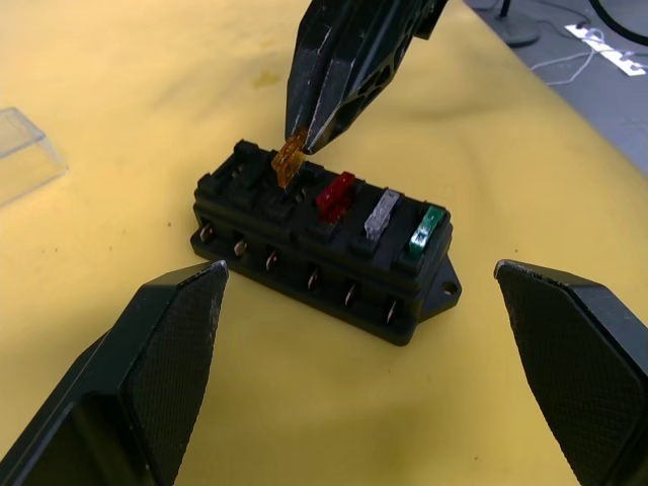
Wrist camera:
<question>What is the real-world size of the fuse box at its longest? A rough figure will do. Tell me briefly.</question>
<answer>The actual length of the fuse box is close to 4 inches.</answer>
<question>Check whether the fuse box measures more than 1 inch from side to side. Reply YES or NO.</question>
<answer>YES</answer>
